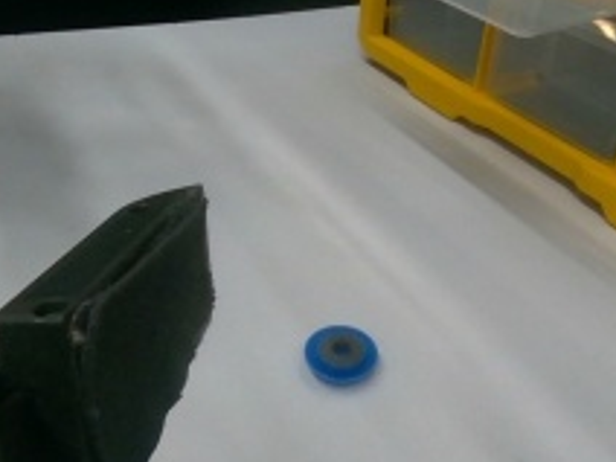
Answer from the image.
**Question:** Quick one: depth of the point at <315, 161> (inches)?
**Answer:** Depth: 15.3 in.

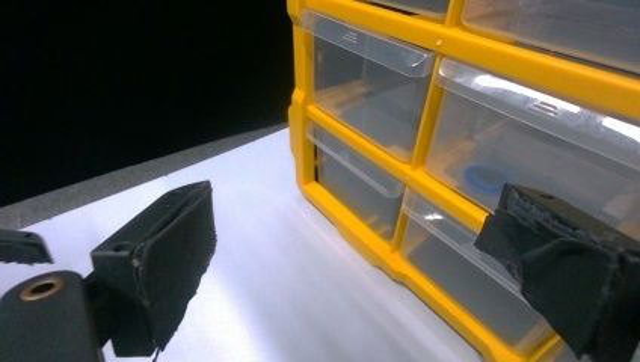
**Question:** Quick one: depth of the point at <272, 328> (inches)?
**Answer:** Depth: 10.5 in.

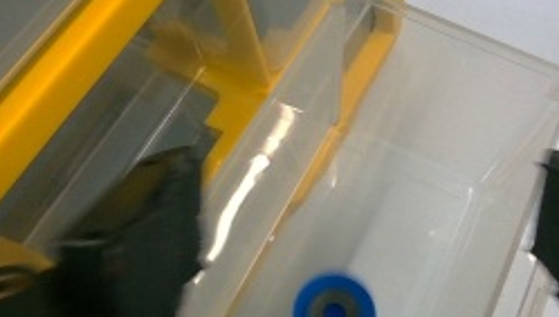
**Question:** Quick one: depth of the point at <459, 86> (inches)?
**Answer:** Depth: 5.8 in.

